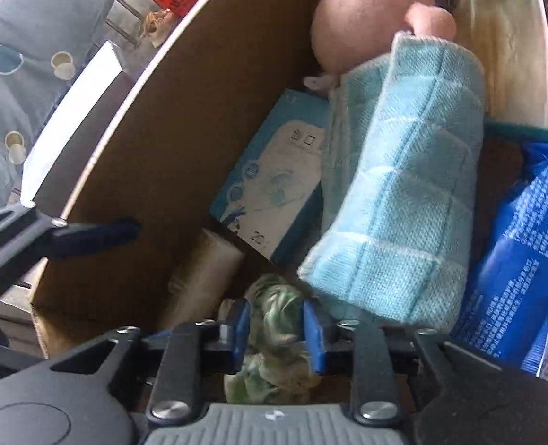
towel pixel - (403, 201)
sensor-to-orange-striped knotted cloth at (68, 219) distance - not in this picture
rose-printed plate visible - no
Euclidean distance the spot at (484, 403) to the spot at (503, 247) - 92 mm
